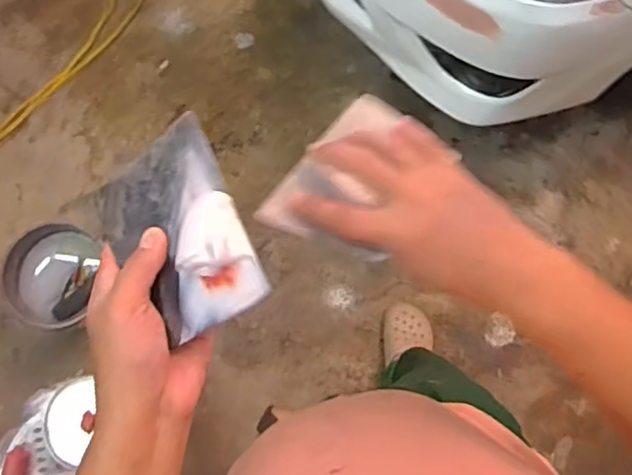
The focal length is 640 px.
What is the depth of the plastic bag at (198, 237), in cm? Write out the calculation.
Opposite edges: (143, 154), (222, 322)
True span ≈ 12.0 cm
Span in pixels = √((222 − 143)² + (322 − 154)²) = 186 px
Distance from the camera = focal length × true span / span in pixels = 640 × 12.0 / 186 = 41.3 cm
